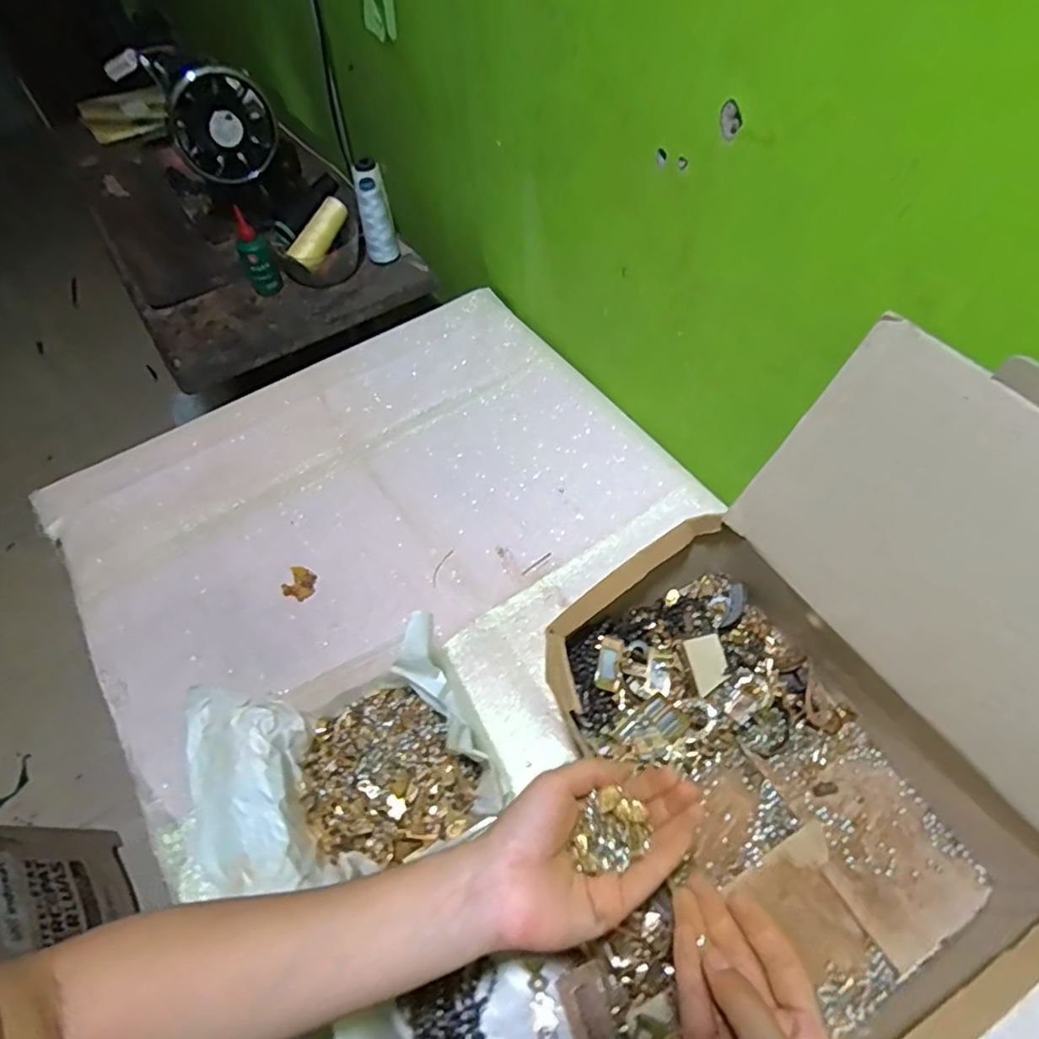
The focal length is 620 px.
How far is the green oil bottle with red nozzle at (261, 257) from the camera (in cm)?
86.9
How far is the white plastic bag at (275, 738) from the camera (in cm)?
48.0
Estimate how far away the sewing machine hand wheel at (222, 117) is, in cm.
84.3
